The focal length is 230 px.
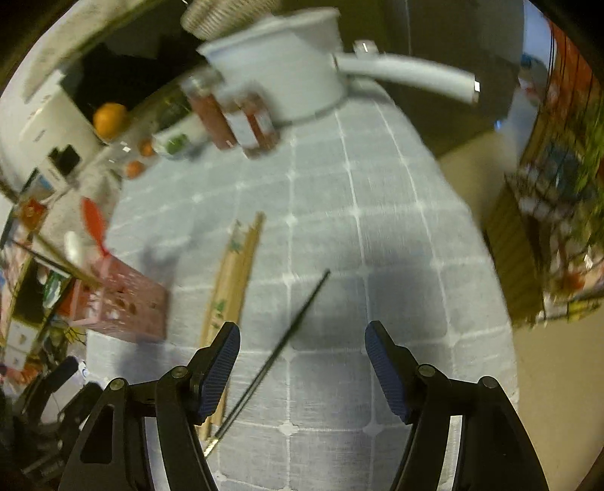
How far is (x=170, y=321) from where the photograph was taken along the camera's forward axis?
23.5 cm

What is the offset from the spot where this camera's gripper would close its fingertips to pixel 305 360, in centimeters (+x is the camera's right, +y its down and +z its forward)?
(0.0, 4.5, 5.9)

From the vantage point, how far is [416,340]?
0.17 m

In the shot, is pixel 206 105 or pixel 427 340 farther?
pixel 206 105

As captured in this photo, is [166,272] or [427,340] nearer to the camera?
[427,340]

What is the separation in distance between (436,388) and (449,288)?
0.489ft

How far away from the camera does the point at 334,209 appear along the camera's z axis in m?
0.25

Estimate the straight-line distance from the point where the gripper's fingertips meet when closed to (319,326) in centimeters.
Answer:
7.2

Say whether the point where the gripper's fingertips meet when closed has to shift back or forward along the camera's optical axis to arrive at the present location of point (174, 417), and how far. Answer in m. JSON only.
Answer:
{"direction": "back", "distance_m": 0.079}

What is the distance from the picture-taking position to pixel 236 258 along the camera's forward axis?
0.24 metres

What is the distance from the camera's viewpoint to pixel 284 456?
6.01 inches

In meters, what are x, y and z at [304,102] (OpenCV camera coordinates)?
(0.001, -0.247, 0.290)

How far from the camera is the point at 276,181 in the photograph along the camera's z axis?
0.28 m

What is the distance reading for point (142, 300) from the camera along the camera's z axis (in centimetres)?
20.8

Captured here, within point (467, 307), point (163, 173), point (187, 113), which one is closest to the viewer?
point (467, 307)

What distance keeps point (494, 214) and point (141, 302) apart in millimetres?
675

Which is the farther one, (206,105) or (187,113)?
(187,113)

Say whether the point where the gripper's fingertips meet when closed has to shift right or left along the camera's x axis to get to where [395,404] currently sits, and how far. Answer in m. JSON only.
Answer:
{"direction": "right", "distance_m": 0.032}

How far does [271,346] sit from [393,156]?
0.26 m

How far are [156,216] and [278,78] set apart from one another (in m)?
0.28

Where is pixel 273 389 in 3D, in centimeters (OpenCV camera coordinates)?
(-2.7, 10.9, 18.3)

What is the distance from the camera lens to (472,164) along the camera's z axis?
0.59 meters

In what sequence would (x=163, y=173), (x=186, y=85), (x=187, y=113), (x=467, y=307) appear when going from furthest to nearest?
(x=163, y=173) > (x=187, y=113) > (x=186, y=85) > (x=467, y=307)

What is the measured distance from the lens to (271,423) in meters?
0.17

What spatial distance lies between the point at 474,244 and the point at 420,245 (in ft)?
0.21

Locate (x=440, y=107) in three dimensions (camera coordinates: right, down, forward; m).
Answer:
(0.369, -0.427, 0.435)

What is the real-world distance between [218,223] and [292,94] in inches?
8.49
